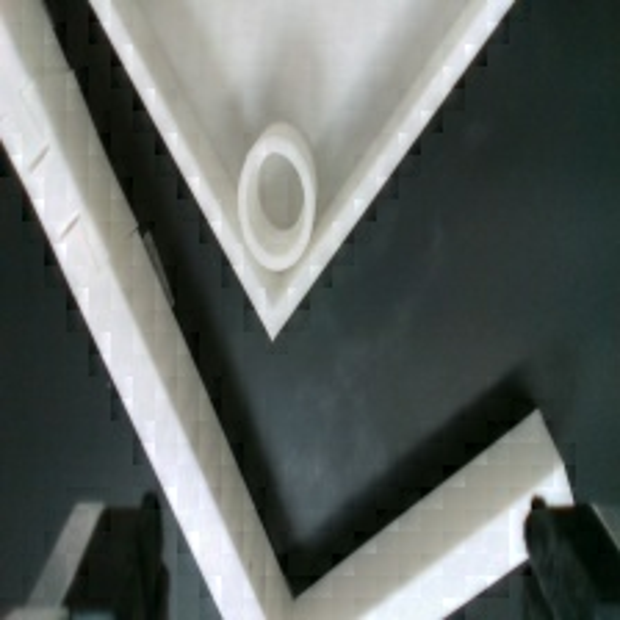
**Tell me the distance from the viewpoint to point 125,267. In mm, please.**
I'd estimate 205 mm.

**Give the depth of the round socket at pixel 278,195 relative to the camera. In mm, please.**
Depth: 214 mm.

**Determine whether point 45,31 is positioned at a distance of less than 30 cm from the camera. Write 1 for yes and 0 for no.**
1

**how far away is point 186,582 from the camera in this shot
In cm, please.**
Maybe 26.4 cm.

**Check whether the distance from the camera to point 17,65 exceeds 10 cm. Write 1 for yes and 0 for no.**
1

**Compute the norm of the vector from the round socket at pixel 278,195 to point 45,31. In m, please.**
I'd say 0.112 m.

